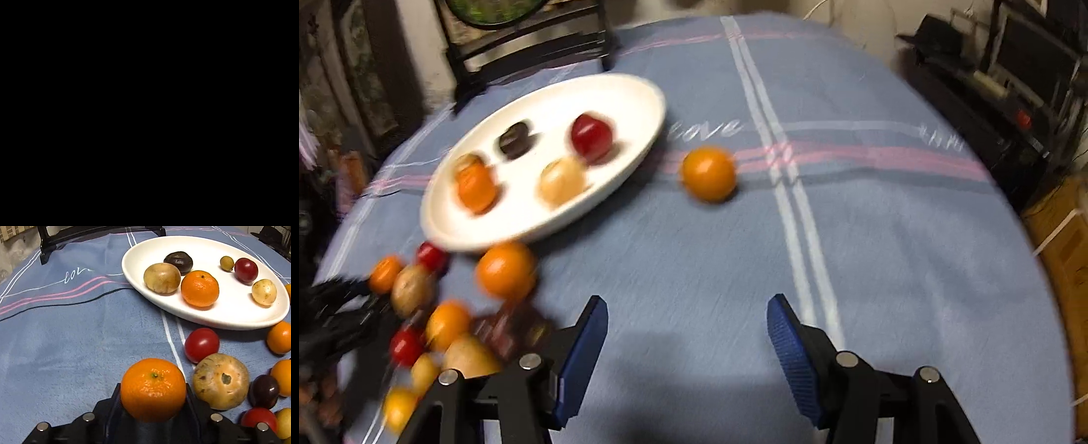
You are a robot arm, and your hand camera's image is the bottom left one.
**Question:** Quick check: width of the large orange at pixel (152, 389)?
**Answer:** About 4.1 cm.

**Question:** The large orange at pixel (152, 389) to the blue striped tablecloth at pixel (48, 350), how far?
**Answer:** ~12.8 cm

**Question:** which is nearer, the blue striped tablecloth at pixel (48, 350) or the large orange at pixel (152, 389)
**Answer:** The large orange is the nearer one.

